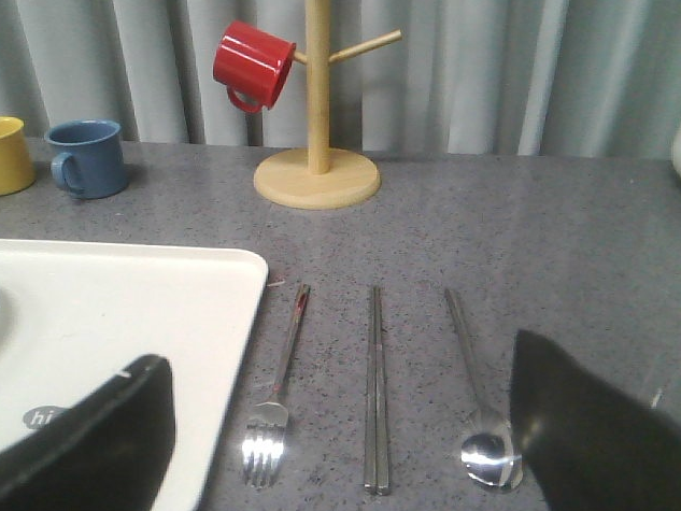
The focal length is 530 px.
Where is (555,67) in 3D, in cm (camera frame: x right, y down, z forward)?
(26.0, -22.7, 64.2)

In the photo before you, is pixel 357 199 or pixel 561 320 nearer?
pixel 561 320

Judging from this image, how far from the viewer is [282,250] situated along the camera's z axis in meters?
0.502

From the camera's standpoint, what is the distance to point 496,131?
27.47 inches

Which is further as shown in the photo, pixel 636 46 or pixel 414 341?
pixel 636 46

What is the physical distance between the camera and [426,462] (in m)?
0.317

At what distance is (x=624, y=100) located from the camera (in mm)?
660

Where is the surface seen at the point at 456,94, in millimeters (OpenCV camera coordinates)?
(145, -202, 662)

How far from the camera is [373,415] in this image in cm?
34.2

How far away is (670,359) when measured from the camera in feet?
1.273

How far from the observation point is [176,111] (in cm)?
71.5

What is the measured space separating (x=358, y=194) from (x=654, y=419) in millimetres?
508

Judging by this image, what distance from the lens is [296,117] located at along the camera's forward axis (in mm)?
704

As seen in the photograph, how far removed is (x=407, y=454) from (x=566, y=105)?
535 millimetres

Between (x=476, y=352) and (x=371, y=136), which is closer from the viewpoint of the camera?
(x=476, y=352)

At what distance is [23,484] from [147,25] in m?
0.687

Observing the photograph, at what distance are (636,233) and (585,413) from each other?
1.680ft
